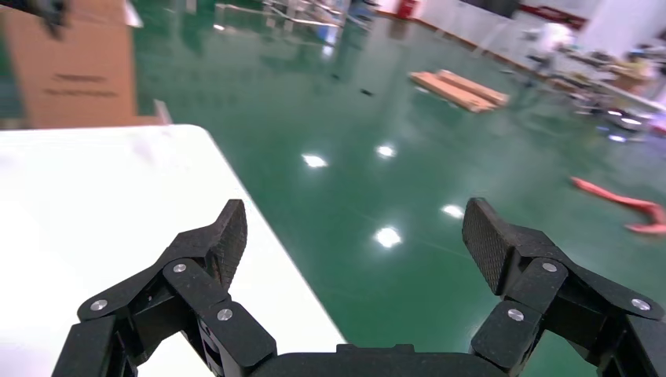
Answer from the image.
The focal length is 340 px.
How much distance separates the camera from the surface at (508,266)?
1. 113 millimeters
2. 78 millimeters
1
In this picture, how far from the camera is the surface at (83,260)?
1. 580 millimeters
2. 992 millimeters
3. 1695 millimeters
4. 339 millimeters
1
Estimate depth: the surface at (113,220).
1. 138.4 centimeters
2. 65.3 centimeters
2
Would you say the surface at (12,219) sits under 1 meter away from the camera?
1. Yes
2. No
1
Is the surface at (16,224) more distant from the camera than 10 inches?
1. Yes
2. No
1
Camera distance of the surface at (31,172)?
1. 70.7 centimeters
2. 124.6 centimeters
1
